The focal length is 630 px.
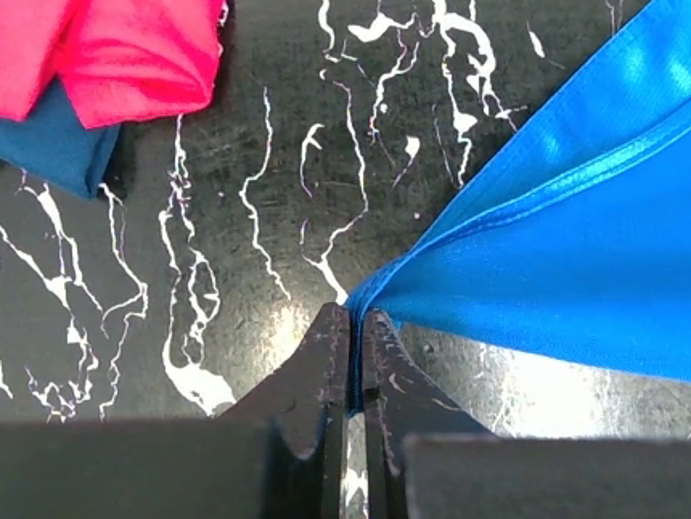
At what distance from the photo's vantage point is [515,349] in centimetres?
22.5

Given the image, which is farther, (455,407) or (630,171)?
(630,171)

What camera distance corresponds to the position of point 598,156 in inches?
8.32

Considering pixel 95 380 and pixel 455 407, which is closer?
pixel 455 407

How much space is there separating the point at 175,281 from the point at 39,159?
6.6 cm

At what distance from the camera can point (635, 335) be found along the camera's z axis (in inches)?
8.39

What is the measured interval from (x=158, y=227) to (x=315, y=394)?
0.173m

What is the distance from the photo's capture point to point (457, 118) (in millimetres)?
231

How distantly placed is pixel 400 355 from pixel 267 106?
155 mm

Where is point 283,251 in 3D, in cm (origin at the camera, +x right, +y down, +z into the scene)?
(-2.3, -0.3, 23.9)

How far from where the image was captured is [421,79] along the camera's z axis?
0.763 feet

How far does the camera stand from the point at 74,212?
9.88 inches

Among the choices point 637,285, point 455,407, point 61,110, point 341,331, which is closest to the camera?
point 455,407

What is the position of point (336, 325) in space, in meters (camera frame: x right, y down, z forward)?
(-0.002, 0.014, 0.132)

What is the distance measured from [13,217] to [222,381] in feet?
0.353

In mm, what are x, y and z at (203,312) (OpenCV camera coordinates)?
(-54, 20, 243)

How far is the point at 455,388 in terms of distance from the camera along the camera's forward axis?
9.5 centimetres

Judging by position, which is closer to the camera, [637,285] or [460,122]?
[637,285]

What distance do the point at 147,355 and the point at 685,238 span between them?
0.201 m

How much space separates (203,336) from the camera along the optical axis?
0.243m

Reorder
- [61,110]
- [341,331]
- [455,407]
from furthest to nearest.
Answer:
1. [61,110]
2. [341,331]
3. [455,407]

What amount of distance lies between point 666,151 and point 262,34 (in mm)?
154

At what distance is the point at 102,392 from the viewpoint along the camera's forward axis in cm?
24.8
